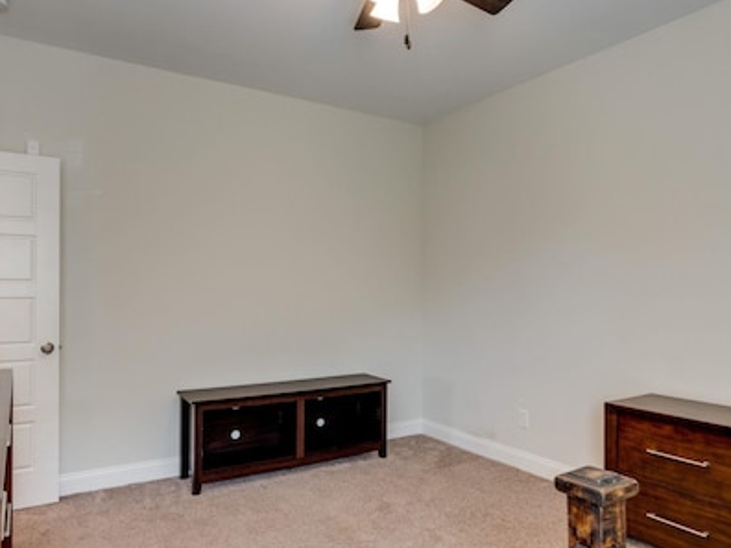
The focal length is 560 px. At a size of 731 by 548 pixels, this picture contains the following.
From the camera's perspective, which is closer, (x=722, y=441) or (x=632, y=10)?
(x=722, y=441)

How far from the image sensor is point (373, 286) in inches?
180

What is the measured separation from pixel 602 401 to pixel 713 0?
2.18 meters

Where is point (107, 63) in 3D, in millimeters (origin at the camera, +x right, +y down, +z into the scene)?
(-1590, -1300, 3539)

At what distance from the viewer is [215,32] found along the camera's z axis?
123 inches

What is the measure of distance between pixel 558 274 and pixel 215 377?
2.39 m

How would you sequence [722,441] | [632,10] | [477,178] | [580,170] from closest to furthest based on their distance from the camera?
[722,441] < [632,10] < [580,170] < [477,178]

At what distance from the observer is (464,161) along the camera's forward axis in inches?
172

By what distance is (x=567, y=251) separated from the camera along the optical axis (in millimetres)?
3521

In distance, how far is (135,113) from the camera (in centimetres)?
362

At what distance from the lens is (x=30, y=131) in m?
3.33

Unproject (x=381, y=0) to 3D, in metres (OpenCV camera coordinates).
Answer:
(0.06, -1.02, 2.11)

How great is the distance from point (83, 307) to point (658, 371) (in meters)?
3.34

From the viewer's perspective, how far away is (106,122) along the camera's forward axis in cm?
354

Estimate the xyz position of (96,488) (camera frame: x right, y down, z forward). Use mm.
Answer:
(-1627, 1302, 3413)

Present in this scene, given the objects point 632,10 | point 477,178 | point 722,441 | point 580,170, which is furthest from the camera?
point 477,178

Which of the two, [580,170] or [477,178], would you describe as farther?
[477,178]

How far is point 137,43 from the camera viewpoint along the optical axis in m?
3.29

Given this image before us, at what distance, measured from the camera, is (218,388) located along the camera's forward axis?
379cm

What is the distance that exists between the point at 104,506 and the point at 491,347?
2.67m

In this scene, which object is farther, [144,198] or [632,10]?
[144,198]

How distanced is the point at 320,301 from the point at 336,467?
123 cm

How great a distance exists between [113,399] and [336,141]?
2440 millimetres
